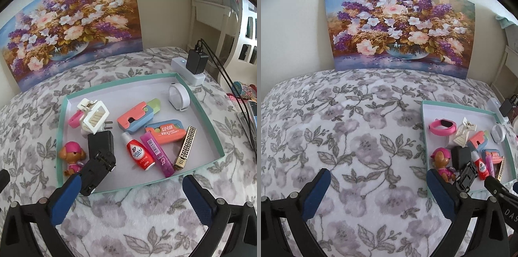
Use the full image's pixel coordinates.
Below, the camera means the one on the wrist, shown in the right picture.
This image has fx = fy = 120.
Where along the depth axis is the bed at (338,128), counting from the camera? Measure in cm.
28.8 cm

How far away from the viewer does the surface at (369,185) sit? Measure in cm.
21.3 cm

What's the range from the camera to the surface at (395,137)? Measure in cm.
27.6 cm

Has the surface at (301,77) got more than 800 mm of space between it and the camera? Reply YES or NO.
NO

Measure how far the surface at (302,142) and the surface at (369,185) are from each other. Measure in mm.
211 mm

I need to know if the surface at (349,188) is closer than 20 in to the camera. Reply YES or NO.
YES

